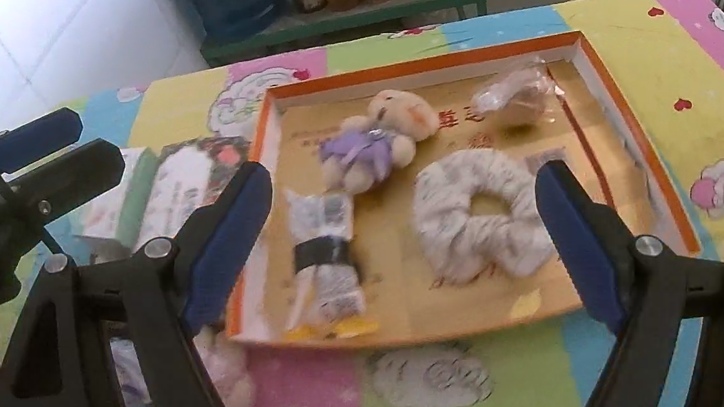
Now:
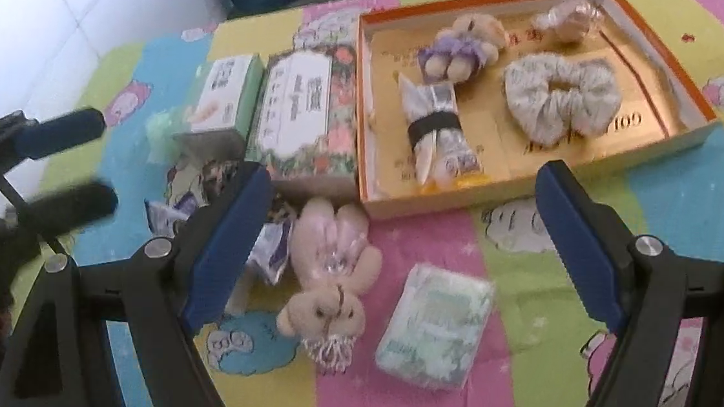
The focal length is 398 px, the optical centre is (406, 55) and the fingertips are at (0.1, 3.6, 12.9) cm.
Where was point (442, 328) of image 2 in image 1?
out of view
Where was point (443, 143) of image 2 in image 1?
[320, 282]
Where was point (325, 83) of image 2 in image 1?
[201, 196]
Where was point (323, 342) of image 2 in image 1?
out of view
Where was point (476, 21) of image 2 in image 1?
[389, 108]
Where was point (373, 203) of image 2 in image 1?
[242, 342]
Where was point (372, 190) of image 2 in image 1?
[250, 319]
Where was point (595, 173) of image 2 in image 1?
[518, 322]
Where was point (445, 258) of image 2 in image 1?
[321, 402]
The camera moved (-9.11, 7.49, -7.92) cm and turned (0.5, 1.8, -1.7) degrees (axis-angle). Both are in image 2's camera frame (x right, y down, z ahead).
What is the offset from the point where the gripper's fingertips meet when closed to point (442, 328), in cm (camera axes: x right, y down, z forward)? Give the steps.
Match in image 1: out of view, so can't triangulate
Depth: about 19.3 cm
Right of the camera: about 2.1 cm
Down from the camera: about 16.0 cm
Offset = (right, down, depth) - fingertips = (2.1, 16.0, 19.3) - (0.1, 3.6, 12.9) = (2.0, 12.4, 6.4) cm
Would the fingertips close on that exact spot? no
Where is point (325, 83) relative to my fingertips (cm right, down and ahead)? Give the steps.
Match in image 1: (201, 196)
Lens distortion: too large to triangulate
Depth: about 31.5 cm
Right of the camera = (x - centre x) * depth / focal length = (325 - 406) * 31.5 / 398 = -6.4 cm
Down from the camera = (y - centre y) * depth / focal length = (83 - 55) * 31.5 / 398 = 2.2 cm
Offset = (right, down, depth) - fingertips = (-6.4, 2.2, 31.5) - (0.1, 3.6, 12.9) = (-6.5, -1.4, 18.6) cm
Would the fingertips close on that exact spot? no
